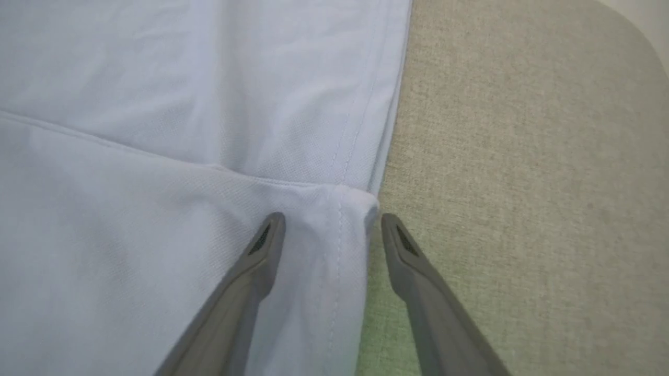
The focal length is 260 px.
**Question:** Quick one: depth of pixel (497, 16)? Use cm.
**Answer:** 18.0 centimeters

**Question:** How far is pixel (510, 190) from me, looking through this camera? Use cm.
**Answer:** 13.1 centimeters

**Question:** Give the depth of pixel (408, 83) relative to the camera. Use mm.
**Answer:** 146 millimeters

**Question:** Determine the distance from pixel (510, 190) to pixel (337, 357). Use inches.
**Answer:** 4.5 inches

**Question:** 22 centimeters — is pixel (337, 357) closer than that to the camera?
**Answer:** yes

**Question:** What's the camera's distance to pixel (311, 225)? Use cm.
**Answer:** 10.5 centimeters

